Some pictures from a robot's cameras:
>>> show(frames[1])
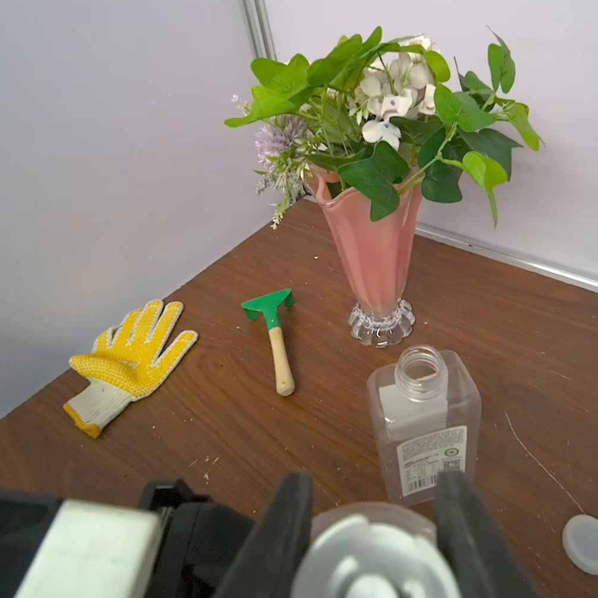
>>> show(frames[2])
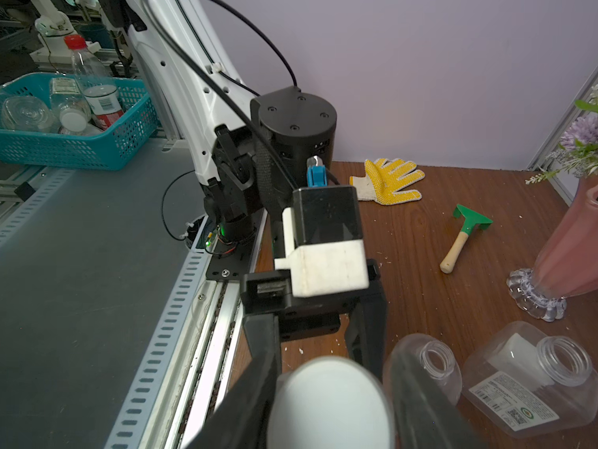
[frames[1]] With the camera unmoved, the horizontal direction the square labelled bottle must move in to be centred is left.
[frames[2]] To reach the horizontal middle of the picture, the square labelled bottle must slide left.
